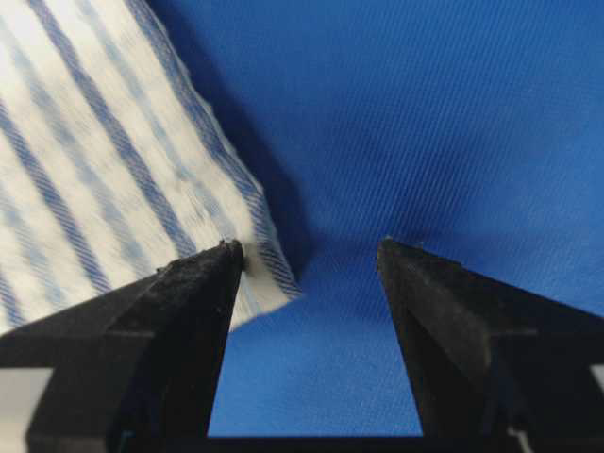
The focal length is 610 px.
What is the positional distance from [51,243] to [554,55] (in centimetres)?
15.4

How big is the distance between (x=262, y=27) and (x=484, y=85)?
64 millimetres

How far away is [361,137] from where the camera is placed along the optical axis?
0.576 feet

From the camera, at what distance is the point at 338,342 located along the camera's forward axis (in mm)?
183

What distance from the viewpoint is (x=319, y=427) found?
187 millimetres

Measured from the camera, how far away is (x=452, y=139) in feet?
0.566

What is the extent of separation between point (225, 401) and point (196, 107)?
0.291ft

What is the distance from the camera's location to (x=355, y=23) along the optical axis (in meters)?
0.172

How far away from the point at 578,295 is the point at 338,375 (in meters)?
0.073

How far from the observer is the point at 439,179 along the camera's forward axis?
175 mm

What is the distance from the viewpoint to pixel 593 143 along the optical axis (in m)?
0.172

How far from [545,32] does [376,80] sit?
4.8 centimetres

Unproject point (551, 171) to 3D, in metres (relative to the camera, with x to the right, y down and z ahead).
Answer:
(0.072, -0.018, 0.173)

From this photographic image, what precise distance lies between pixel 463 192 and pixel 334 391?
7.0 cm

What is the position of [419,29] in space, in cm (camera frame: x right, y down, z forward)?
(3.4, -5.7, 17.1)

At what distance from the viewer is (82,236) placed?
181 millimetres

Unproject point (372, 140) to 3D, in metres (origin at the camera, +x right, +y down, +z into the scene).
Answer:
(0.021, -0.027, 0.175)

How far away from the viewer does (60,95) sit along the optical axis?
0.580 feet
